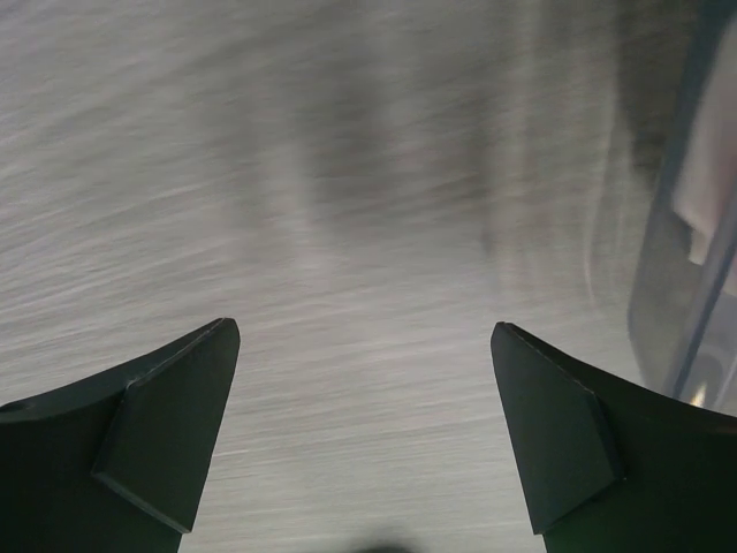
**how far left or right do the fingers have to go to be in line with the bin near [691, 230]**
0.117 m to the right

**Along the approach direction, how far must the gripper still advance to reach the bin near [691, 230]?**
0.033 m

